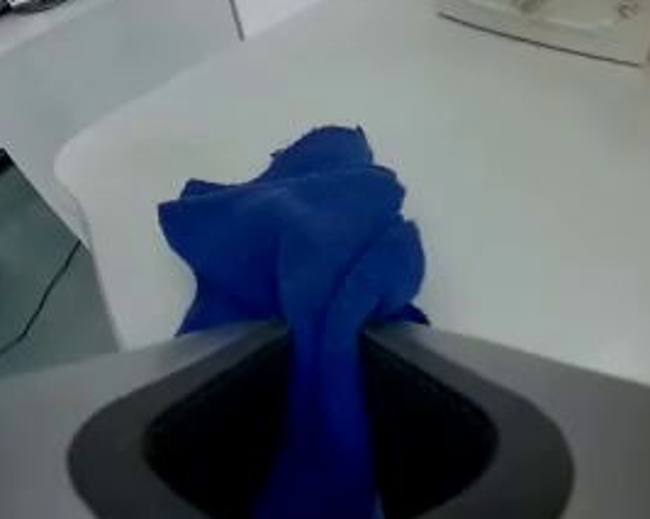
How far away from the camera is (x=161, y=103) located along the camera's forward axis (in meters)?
0.244

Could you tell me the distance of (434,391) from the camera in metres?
0.082

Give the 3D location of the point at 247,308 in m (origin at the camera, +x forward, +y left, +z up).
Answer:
(0.127, 0.026, -0.017)

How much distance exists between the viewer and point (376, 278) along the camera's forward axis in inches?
4.37

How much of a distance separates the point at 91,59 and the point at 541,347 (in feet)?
2.696

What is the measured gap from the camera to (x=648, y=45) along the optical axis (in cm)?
16.3

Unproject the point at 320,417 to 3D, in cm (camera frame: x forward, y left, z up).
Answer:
(11.4, 0.1, -4.8)

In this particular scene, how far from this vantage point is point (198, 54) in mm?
730

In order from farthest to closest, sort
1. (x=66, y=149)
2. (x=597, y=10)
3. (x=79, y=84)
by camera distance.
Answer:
(x=79, y=84), (x=66, y=149), (x=597, y=10)

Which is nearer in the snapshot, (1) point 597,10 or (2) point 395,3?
(1) point 597,10

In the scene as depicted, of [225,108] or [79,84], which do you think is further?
[79,84]

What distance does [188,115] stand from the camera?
22.9 centimetres

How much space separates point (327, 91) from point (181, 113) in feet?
0.345

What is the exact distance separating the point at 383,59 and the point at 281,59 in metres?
0.082

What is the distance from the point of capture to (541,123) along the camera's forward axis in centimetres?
17.5

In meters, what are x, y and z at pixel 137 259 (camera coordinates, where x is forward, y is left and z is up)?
(0.169, 0.089, -0.004)

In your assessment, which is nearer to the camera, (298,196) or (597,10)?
(298,196)

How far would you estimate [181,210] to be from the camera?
0.435 feet

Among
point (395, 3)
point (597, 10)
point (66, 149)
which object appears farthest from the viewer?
point (395, 3)

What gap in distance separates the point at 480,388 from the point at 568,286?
0.083 meters

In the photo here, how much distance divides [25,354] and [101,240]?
143.5 centimetres

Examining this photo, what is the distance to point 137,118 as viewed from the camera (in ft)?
0.780

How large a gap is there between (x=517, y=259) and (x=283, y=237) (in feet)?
0.308
